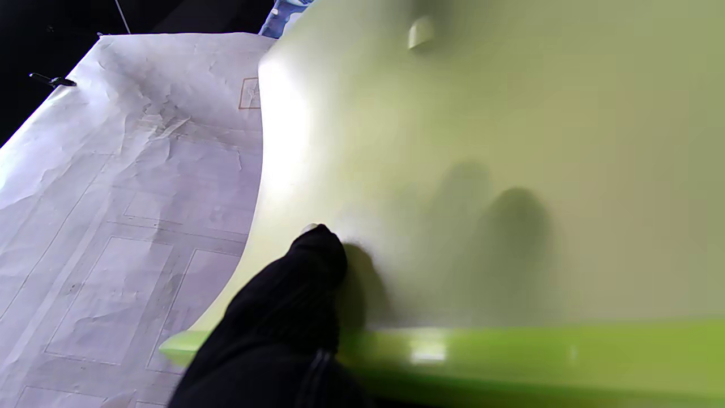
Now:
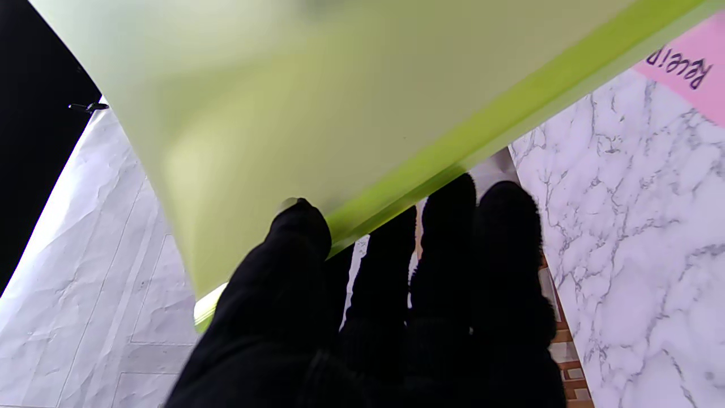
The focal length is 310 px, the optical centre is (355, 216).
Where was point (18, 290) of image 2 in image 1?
out of view
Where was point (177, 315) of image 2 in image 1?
[105, 328]
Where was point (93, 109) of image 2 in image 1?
[58, 83]
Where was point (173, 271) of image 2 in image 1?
[111, 278]
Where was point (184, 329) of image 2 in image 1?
[111, 345]
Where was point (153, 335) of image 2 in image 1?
[73, 347]
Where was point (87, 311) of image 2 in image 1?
[0, 309]
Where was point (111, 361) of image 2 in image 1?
[17, 371]
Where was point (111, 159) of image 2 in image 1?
[66, 142]
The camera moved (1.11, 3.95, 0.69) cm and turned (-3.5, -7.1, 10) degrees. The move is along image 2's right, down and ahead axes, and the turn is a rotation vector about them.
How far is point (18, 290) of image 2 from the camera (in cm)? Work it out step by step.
In image 1: out of view, so can't triangulate
Depth ≈ 63.5 cm
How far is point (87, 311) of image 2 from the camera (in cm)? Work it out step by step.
In image 1: (0, 309)
Lens distortion: too large to triangulate
Depth ≈ 59.4 cm
